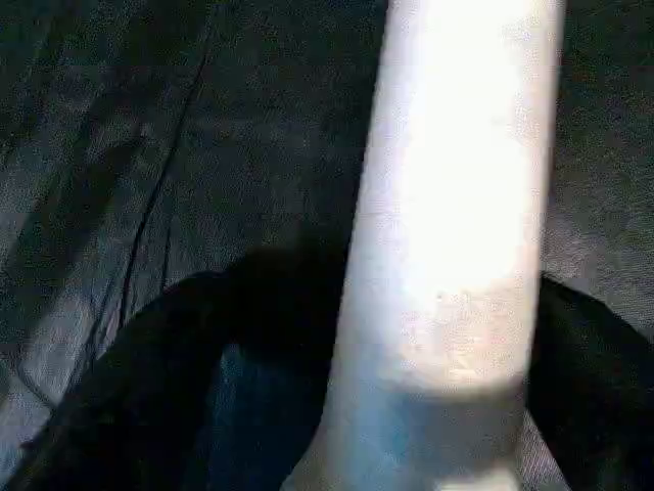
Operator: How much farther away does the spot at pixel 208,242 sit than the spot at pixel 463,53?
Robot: Roughly 0.050 m
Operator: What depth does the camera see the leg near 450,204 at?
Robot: Roughly 0.073 m
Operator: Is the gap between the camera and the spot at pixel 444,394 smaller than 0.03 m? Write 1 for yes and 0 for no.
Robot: 0
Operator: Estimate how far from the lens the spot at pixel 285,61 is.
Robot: Roughly 0.125 m
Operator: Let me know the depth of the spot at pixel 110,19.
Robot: Roughly 0.134 m
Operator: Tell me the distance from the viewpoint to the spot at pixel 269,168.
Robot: Roughly 0.124 m
